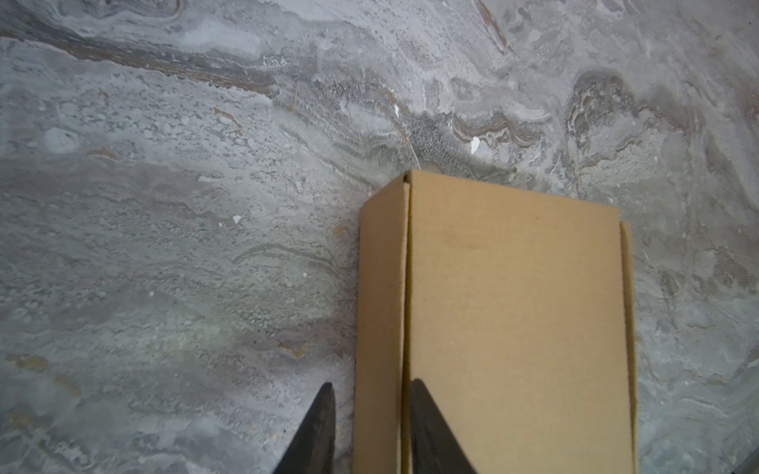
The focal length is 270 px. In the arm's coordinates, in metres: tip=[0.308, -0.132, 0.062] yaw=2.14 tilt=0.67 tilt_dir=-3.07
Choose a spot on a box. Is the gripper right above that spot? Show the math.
Box: at (496, 298)
Going straight down, the gripper lands at: (334, 357)
Error right in the image ≈ 0.059 m
Error up in the image ≈ 0.030 m
Image right, in the arm's axes = (cos(yaw), sin(yaw)) = (cos(2.14), sin(2.14)) = (-0.539, 0.842)
Image up, in the arm's axes = (-sin(yaw), cos(yaw)) = (-0.842, -0.539)
Move = error right × image right + error up × image up = 0.059 × (-0.539, 0.842) + 0.030 × (-0.842, -0.539) = (-0.057, 0.034) m
Target = tip + move = (0.308, -0.132) + (-0.057, 0.034) = (0.251, -0.098) m
Distance to move = √((-0.057)² + 0.034²) = 0.066 m
Lined up (within 0.02 m)? 0.066 ≥ 0.02, so no
